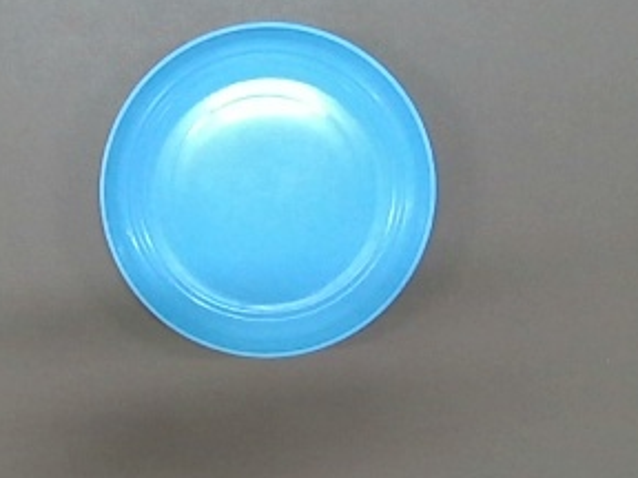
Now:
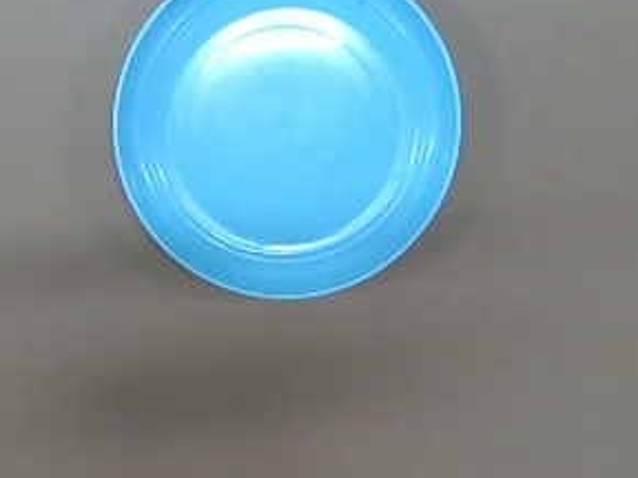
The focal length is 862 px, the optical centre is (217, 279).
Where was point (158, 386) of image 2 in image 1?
[147, 443]
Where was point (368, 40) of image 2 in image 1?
[345, 107]
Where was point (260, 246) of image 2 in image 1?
[244, 306]
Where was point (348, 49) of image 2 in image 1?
[326, 116]
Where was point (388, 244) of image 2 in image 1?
[368, 302]
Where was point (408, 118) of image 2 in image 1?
[385, 180]
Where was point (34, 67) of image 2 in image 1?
[24, 137]
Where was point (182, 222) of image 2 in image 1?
[168, 283]
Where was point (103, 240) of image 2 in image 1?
[92, 301]
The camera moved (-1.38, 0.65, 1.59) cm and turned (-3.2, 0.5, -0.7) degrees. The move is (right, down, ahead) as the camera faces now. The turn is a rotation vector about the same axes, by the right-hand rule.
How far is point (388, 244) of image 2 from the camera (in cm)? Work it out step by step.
Same point in image 1: (368, 302)
Lens distortion: small
Corrected for the turn = (368, 302) rotated by (3.2, -0.5, 0.7) degrees = (360, 256)
Parallax in x = 360 - 388 = -28 px
Pixels from centre = 360 - 217 = 143 px
Depth = (focal length · move right - pixels from centre · move ahead) / parallax = (862 · (-1.38) - 143 · 1.59) / (-28) = (-1189.56 - 227.37) / (-28) = -1416.93 / (-28) = 50.6 cm
